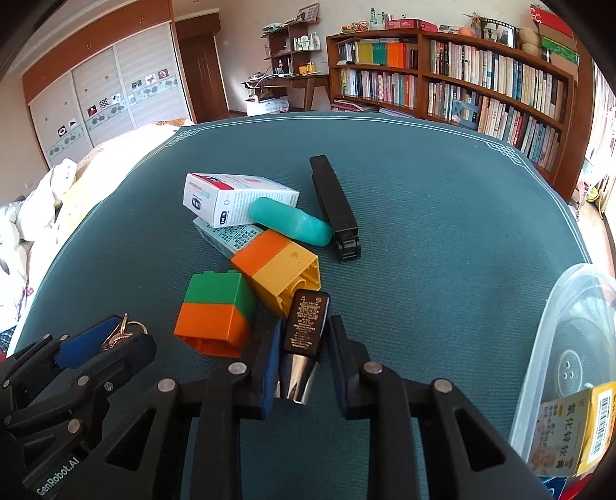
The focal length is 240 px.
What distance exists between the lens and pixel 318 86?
145.7 cm

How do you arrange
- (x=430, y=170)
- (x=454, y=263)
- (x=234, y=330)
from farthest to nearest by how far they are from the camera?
(x=430, y=170) > (x=454, y=263) > (x=234, y=330)

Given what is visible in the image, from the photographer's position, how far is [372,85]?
1.213 m

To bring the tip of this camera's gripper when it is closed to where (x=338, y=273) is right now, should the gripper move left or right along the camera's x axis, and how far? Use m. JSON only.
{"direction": "right", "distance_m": 0.021}

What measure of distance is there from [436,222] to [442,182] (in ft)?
0.241

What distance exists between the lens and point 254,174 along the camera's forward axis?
247 millimetres

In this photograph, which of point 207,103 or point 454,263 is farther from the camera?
point 207,103

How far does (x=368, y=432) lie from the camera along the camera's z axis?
0.089m

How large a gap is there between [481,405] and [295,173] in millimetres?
252

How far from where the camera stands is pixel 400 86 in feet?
3.415

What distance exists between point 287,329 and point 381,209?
12.7 cm

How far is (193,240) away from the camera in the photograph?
18.9 cm

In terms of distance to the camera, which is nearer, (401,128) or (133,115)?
(401,128)

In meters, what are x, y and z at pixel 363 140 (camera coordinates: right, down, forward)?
(0.082, -0.167, 0.284)

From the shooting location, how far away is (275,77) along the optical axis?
1.641 metres

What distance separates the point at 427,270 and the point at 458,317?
38 mm

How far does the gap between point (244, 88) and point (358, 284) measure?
4.131 meters

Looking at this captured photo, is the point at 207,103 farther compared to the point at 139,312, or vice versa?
the point at 207,103

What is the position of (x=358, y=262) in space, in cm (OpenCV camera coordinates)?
(3.6, 0.0, 15.3)

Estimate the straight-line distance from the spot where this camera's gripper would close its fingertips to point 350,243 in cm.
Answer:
5.8

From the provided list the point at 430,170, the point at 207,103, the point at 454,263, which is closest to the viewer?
the point at 454,263

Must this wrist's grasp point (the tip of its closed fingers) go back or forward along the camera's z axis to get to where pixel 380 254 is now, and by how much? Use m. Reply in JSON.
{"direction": "forward", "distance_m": 0.026}

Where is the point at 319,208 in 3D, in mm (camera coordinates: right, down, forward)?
(13, -45, 191)

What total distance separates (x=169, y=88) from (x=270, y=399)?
3566 millimetres

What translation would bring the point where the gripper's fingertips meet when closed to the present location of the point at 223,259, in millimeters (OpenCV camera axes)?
(-61, -39, 41)

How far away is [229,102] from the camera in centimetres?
381.4

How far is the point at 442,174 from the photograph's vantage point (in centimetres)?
21.4
